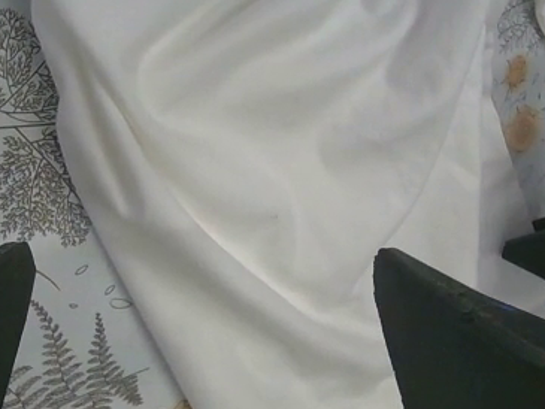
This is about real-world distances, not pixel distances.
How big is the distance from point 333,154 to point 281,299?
2.93 inches

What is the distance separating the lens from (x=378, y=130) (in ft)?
0.940

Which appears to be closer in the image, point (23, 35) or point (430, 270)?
point (430, 270)

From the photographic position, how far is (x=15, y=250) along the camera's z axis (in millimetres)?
135

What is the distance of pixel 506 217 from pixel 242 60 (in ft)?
0.769

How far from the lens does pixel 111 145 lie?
202 millimetres

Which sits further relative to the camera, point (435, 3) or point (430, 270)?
point (435, 3)

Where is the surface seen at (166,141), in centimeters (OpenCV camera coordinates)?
(-4.1, -2.4, 22.2)

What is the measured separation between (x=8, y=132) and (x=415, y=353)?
0.154 meters

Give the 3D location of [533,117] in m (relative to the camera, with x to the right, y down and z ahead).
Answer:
(0.168, -0.057, 0.397)

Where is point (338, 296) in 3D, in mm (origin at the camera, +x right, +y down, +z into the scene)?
(34, 48, 315)

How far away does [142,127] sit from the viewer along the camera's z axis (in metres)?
0.212

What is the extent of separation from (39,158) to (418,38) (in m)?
0.175

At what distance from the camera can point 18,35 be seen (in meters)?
0.195

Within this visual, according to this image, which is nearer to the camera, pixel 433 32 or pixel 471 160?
pixel 433 32

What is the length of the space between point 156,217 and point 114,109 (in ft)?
0.146

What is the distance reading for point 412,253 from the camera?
346 mm

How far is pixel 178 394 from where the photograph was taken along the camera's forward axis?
0.265 metres

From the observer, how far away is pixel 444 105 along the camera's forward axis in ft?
0.935

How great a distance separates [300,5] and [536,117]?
217 mm

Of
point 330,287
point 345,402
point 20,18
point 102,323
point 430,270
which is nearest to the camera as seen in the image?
point 430,270

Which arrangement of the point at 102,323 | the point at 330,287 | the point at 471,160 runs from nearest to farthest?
1. the point at 102,323
2. the point at 330,287
3. the point at 471,160

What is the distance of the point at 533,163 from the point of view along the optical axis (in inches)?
16.01
